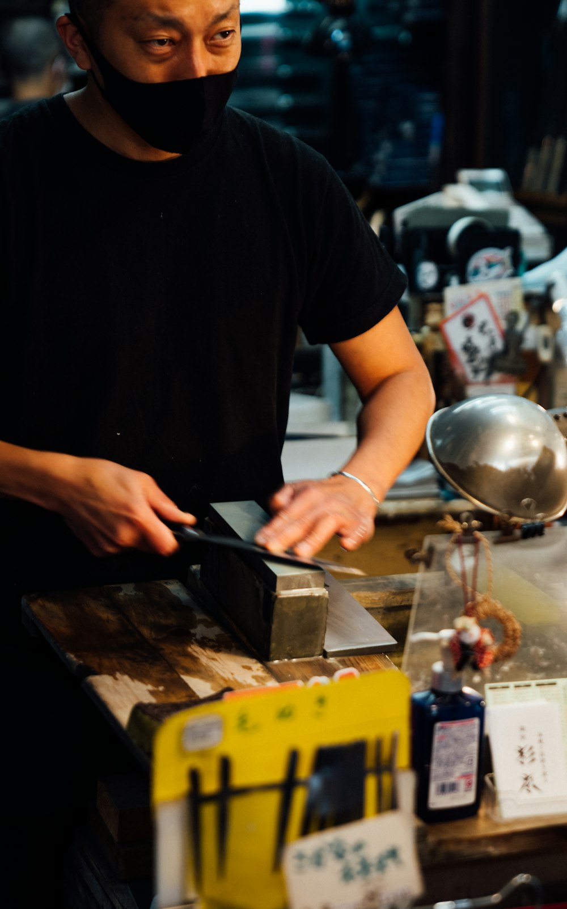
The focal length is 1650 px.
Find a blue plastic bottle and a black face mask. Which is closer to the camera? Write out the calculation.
Blue plastic bottle: pixel (446, 746), depth ≈ 145.5 cm
Black face mask: pixel (164, 102), depth ≈ 165.9 cm
Comparison: 145.5 < 165.9
Answer: blue plastic bottle
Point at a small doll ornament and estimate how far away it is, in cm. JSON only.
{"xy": [478, 607], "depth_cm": 163.1}
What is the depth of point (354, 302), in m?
1.849
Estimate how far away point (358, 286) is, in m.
1.849
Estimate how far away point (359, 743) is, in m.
1.298
